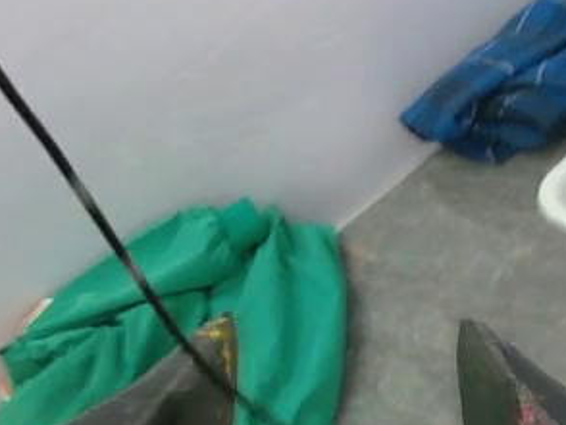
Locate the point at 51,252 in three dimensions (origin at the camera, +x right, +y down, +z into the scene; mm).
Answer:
(-218, 39, 737)

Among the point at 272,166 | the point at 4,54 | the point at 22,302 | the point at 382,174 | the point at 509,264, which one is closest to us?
the point at 509,264

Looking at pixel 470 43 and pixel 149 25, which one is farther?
pixel 470 43

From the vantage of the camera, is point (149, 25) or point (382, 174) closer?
point (149, 25)

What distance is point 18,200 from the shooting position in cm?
70.8

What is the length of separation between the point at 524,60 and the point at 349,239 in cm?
24.0

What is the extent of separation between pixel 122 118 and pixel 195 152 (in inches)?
3.12

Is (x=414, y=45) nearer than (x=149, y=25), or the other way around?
(x=149, y=25)

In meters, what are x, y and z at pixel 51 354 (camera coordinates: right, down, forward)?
(-0.195, 0.121, 0.653)

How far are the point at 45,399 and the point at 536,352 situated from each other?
1.292 ft

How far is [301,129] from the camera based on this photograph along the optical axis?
2.606 feet

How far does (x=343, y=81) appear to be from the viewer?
31.26 inches

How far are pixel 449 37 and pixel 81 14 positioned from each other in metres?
0.389

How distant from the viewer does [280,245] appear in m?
0.696

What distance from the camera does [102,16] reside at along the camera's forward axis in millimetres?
681

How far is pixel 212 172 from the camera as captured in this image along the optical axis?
77.2 centimetres

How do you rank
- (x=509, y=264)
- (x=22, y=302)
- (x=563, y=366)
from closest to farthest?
(x=563, y=366) < (x=509, y=264) < (x=22, y=302)

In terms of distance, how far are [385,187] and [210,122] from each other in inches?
7.86

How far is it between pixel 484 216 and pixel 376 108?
0.204 meters

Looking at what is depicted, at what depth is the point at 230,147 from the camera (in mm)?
770

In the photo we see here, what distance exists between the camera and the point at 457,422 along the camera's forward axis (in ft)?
1.720

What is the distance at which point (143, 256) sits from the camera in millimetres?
723

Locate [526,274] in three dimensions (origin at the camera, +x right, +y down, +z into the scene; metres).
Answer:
(0.199, 0.050, 0.598)
